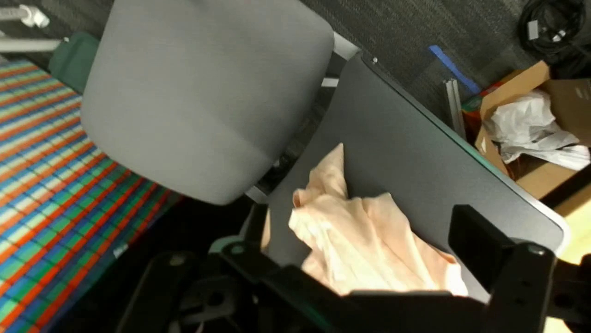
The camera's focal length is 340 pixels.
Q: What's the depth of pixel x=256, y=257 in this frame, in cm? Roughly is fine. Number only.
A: 11
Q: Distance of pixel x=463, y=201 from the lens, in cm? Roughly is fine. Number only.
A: 32
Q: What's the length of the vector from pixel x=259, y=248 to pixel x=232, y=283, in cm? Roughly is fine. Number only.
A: 2
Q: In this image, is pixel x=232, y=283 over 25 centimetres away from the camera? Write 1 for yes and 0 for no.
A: 0
